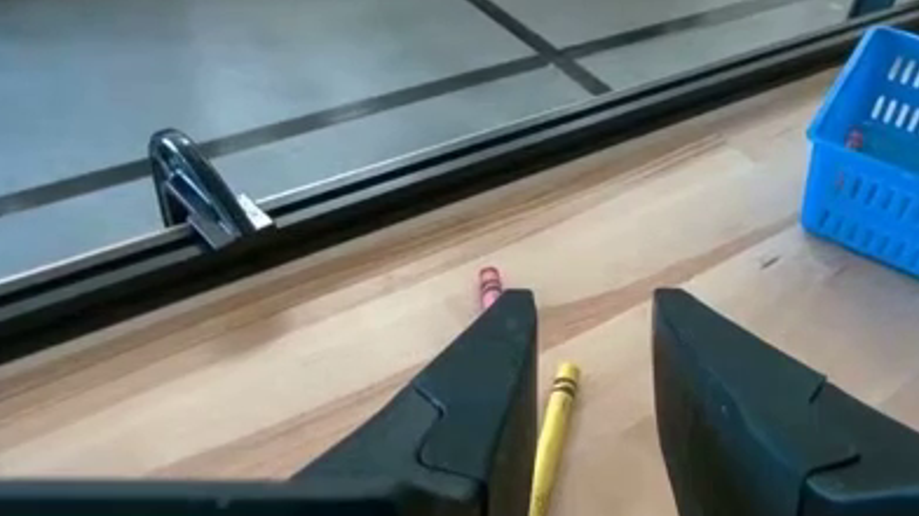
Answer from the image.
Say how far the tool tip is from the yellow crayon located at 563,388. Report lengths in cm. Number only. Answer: 17.5
